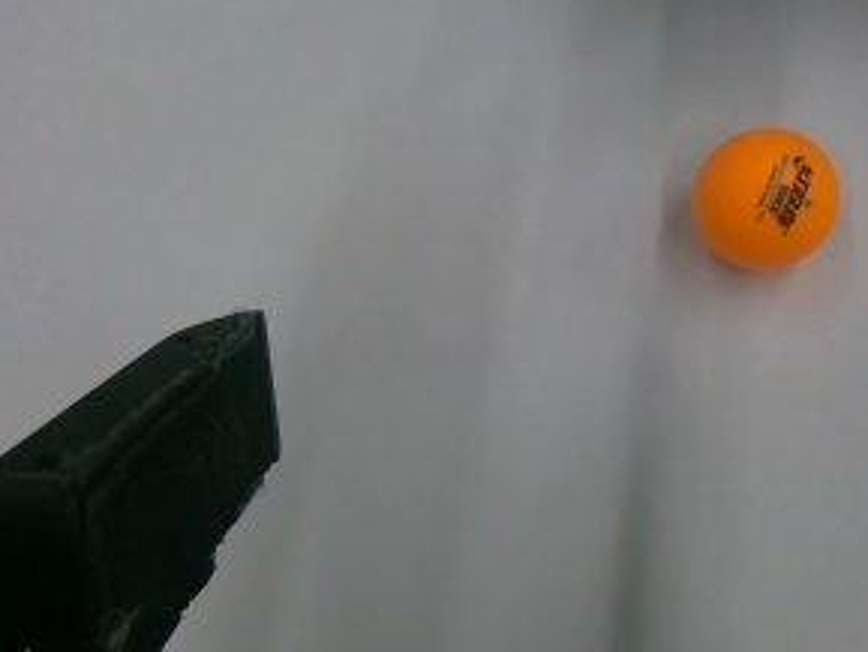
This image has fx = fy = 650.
1. Judging by the image, how wide do you think the orange ball at (767, 193) is in inches? Tell me briefly.
Around 1.5 inches across.
2. Depth estimate for the orange ball at (767, 193), please. Use inches. Answer in a sentence.
The depth is 6.7 inches.
